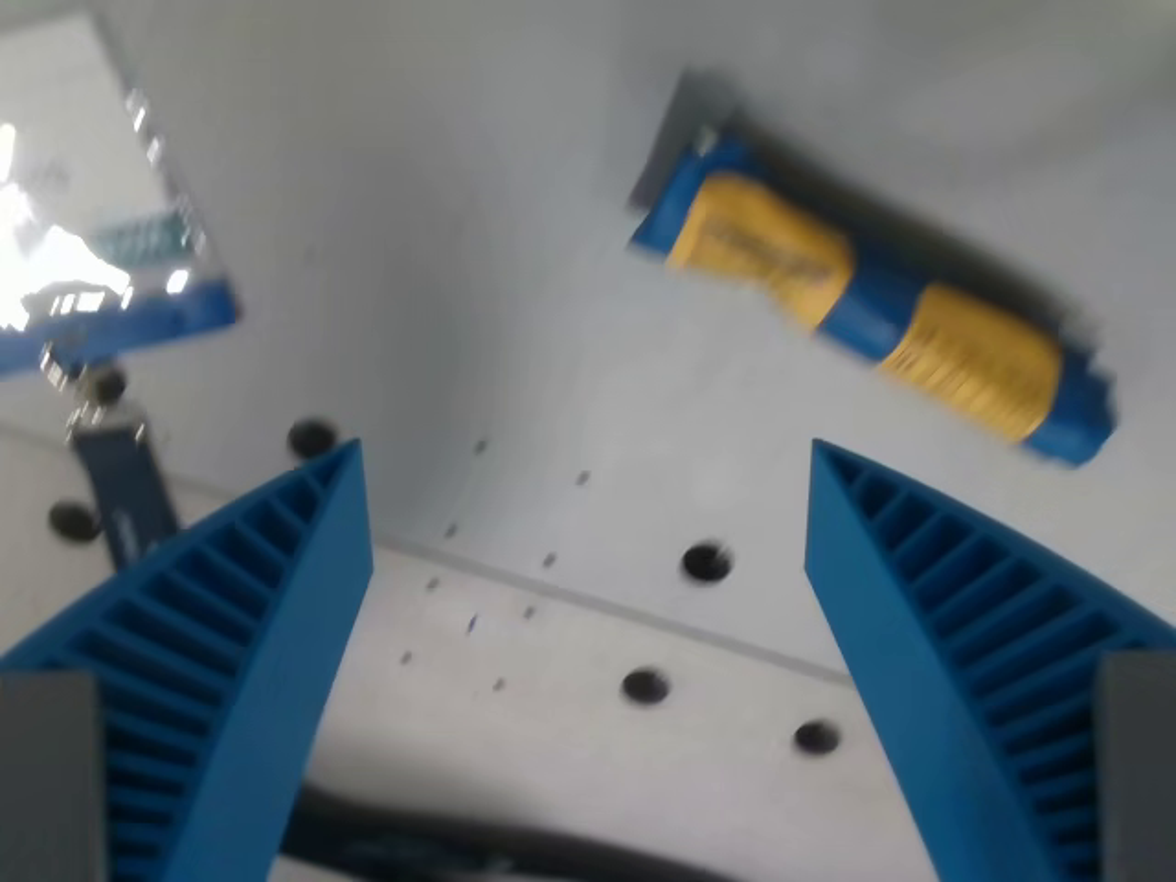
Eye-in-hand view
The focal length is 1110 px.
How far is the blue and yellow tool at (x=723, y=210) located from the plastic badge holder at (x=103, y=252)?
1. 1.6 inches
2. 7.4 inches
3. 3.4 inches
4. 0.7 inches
2
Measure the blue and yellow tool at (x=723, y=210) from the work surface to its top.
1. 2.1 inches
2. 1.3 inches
2
